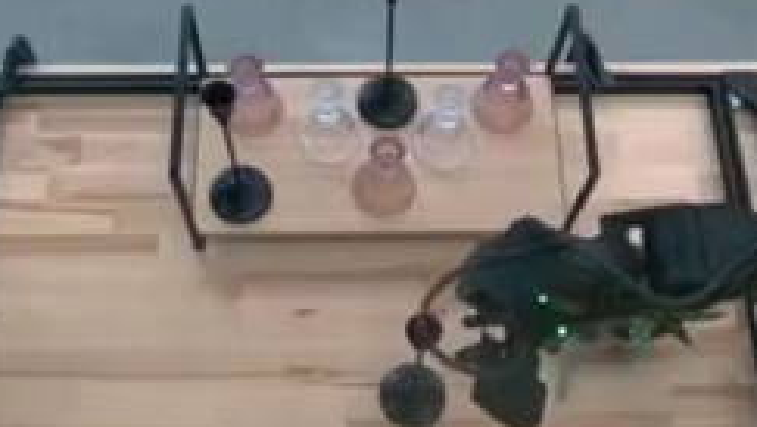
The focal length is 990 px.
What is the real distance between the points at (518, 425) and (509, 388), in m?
0.040
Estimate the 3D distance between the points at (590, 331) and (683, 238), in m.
0.129
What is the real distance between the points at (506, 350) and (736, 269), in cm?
21.2
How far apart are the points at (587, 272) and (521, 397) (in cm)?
13.3
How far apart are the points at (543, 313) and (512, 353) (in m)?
0.052
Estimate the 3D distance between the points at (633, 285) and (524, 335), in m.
0.131
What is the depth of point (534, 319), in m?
0.815
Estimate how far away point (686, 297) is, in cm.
70.6
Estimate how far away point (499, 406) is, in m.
0.800
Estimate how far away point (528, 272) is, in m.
0.723
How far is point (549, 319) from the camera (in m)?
0.805
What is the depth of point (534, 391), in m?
0.814
